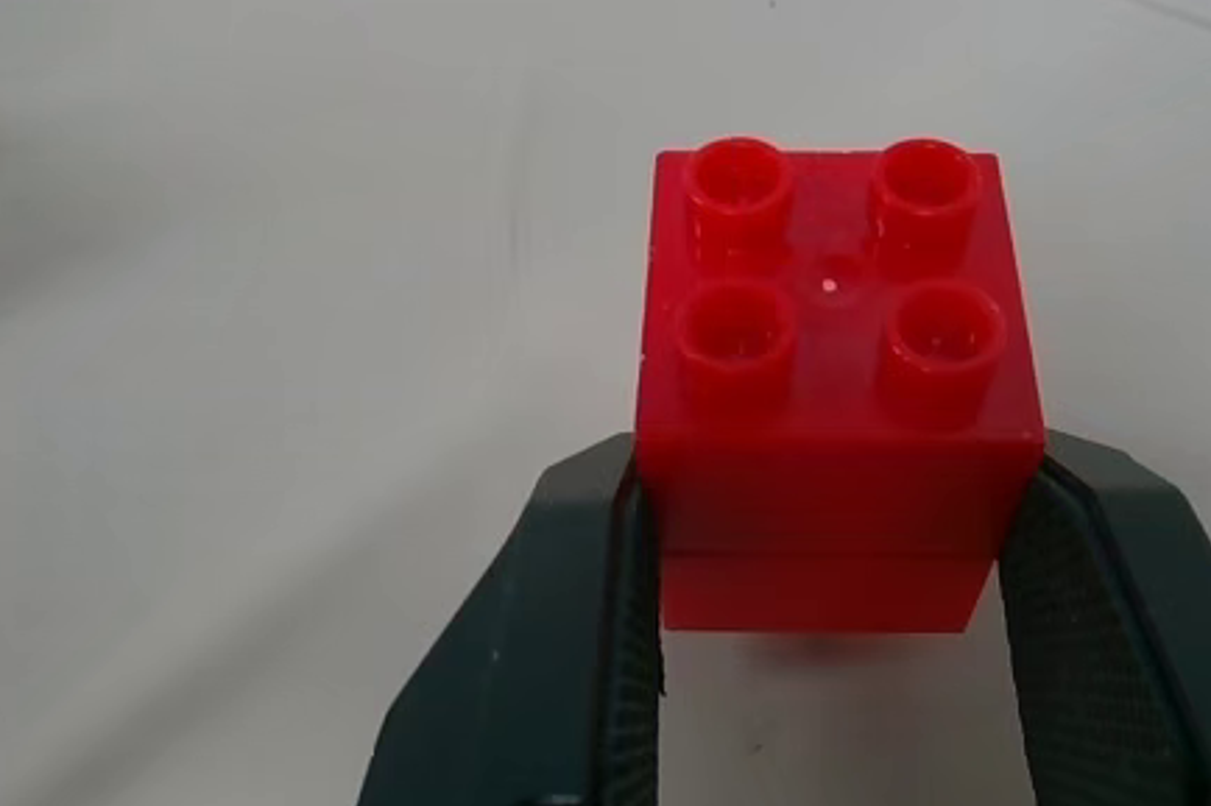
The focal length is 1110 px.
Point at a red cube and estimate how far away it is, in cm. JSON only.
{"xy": [838, 358], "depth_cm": 8.4}
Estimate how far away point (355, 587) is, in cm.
11.8
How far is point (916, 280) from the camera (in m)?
0.089
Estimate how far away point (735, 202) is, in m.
0.092
